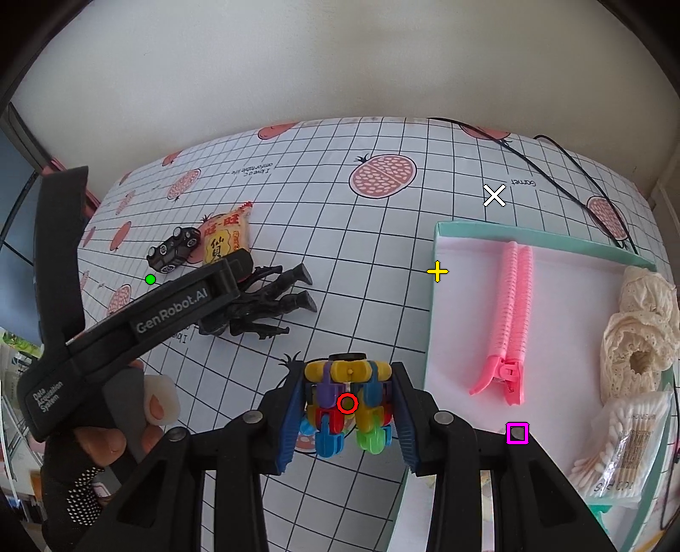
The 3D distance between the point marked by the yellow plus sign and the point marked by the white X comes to 10.8 cm.
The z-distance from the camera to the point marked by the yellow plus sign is 18.0 cm.
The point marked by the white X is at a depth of 20.1 cm.
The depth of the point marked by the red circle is 10.2 cm.
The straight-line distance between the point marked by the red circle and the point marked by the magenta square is 6.8 cm.
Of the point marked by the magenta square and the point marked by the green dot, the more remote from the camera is the point marked by the green dot.
